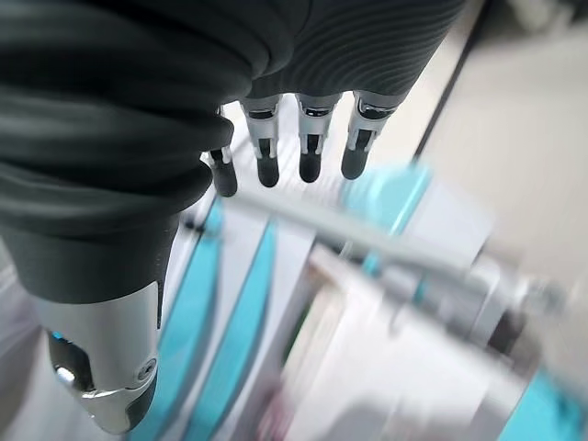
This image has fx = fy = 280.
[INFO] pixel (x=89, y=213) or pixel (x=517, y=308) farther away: Pixel (x=517, y=308).
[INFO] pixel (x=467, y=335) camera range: 549 millimeters.
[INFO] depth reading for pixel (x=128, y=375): 71 millimeters.
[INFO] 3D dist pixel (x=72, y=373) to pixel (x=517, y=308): 714 millimeters.
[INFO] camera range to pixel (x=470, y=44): 904 millimeters.
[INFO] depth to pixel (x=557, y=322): 593 millimeters.
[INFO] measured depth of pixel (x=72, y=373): 64 millimeters.
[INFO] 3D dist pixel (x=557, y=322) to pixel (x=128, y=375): 816 millimeters.
